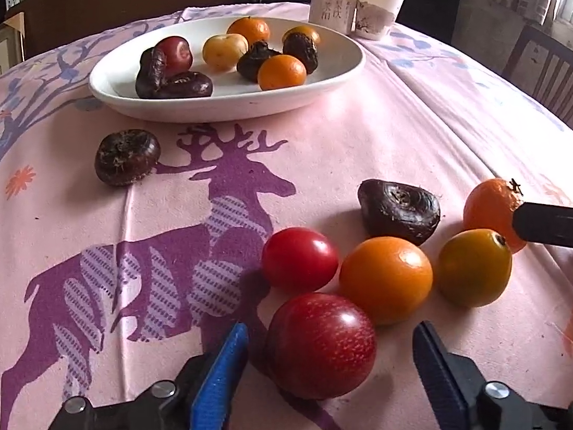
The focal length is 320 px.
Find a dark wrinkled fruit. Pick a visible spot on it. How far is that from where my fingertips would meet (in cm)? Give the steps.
Where the fingertips would meet: at (329, 331), depth ≈ 13.1 cm
Dark wrinkled fruit: at (393, 209), depth ≈ 15.1 cm
Forward = object depth − fingertip depth = 15.1 − 13.1 = 2.0 cm
Right of the fingertips ≈ 3.1 cm
Down from the fingertips ≈ -5.3 cm
Straight-line distance = √(forward² + right² + down²) = √(2.0² + 3.1² + (-5.3)²) = 6.5 cm
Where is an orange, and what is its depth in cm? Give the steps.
Position in the image: (387, 275)
Opposite edges: (354, 249), (419, 305)
Apparent span = √((419 − 354)² + (305 − 249)²) = 86 px
Actual span ≈ 3.4 cm
Distance = focal length × actual span / apparent span = 320 × 3.4 / 86 = 12.7 cm
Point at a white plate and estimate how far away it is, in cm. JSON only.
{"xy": [236, 98], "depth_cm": 17.0}
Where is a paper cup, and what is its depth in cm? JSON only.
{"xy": [379, 4], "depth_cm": 34.8}
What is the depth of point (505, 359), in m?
0.129
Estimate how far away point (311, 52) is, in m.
0.237
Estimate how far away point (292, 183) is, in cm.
18.2
